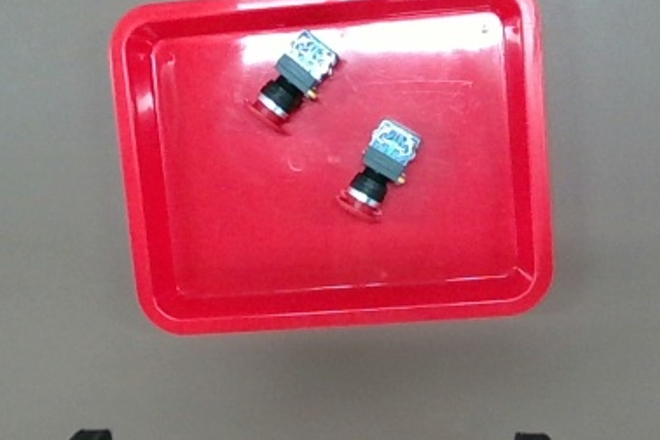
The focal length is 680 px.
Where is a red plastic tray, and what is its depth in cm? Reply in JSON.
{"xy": [245, 245], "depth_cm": 56.7}
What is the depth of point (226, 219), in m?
0.566
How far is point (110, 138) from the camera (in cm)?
56.5
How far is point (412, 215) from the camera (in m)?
0.555
